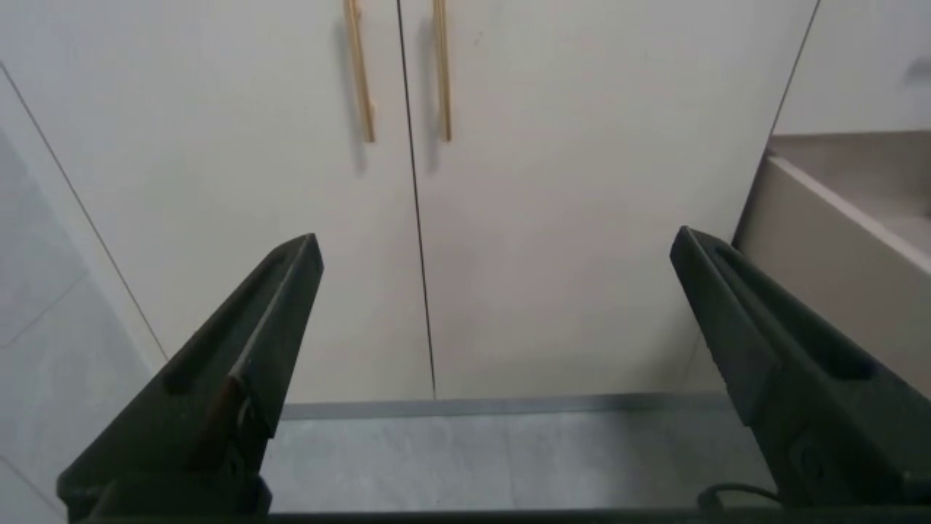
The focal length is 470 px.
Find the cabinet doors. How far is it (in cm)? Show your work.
Pixel: (582, 175)
Edge pixels: (418, 198), (745, 198)
Apparent size = 745 - 418 = 327 px
Physical size ≈ 38.9 cm
Distance = focal length × physical size / apparent size = 470 × 38.9 / 327 = 55.9 cm
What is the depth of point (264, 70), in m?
0.464
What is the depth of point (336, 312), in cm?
64.5
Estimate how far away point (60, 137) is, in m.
0.502
